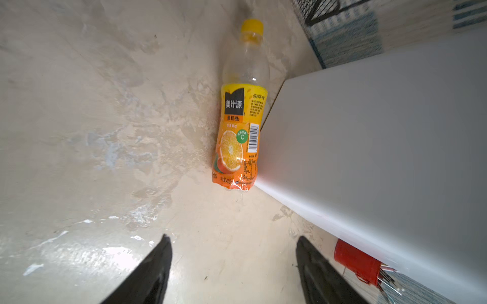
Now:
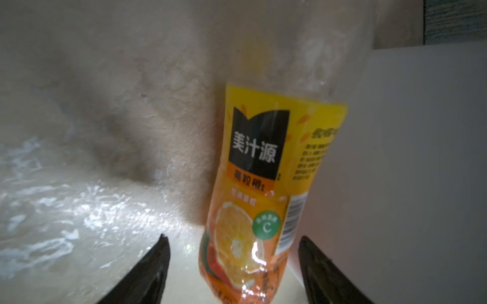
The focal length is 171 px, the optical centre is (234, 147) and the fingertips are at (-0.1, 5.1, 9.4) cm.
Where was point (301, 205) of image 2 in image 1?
[256, 130]
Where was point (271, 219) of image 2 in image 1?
[243, 133]
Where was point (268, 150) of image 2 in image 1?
[238, 103]
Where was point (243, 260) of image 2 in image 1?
[234, 155]
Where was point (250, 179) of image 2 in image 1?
[233, 117]
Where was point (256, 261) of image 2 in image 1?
[239, 154]
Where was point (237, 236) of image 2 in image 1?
[230, 144]
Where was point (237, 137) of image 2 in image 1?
[227, 102]
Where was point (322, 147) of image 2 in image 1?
[258, 102]
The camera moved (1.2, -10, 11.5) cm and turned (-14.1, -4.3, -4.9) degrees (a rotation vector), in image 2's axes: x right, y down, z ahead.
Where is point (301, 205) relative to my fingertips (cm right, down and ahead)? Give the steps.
Match in image 1: (256, 130)
Lens distortion: small
Without the rotation = (256, 130) rotated by (14.1, 4.3, 4.9) degrees = (274, 88)
Disparity in y = 88 − 205 = -117 px
Pixels from centre = 88 − 147 = -59 px
Depth = (focal length × move down − pixels from centre × move ahead) / disparity = (171 × (-10) − (-59) × 11.5) / (-117) = (-1710 − (-678.5)) / (-117) = -1031.5 / (-117) = 8.8 cm
Right of the camera ≈ 3.5 cm
Down from the camera ≈ 2.8 cm
Offset = (right, down, depth) − fingertips = (3.5, 2.8, 8.8) − (-0.1, 5.1, 9.4) = (3.6, -2.3, -0.6) cm
Would the fingertips close on that exact spot? no
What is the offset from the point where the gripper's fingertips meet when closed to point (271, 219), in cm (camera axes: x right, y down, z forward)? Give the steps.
Match in image 1: (243, 133)
Lens distortion: small
Without the rotation = (243, 133) rotated by (14.1, 4.3, 4.9) degrees = (260, 90)
Disparity in y = 90 − 219 = -129 px
Pixels from centre = 90 − 147 = -57 px
Depth = (focal length × move down − pixels from centre × move ahead) / disparity = (171 × (-10) − (-57) × 11.5) / (-129) = (-1710 − (-655.5)) / (-129) = -1054.5 / (-129) = 8.2 cm
Right of the camera ≈ 1.8 cm
Down from the camera ≈ 3.2 cm
Offset = (right, down, depth) − fingertips = (1.8, 3.2, 8.2) − (-0.1, 5.1, 9.4) = (1.9, -1.9, -1.2) cm
Would the fingertips close on that exact spot? no
